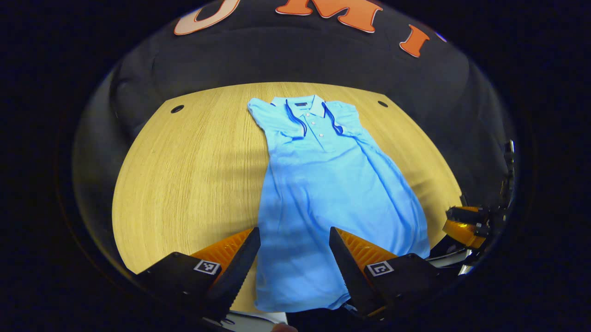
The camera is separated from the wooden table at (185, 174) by 24.1 cm.
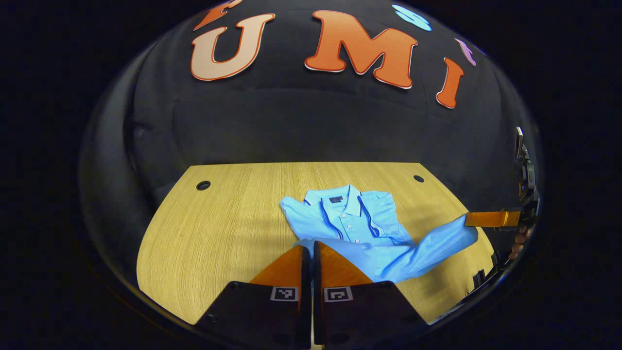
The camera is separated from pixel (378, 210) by 39.4 cm.
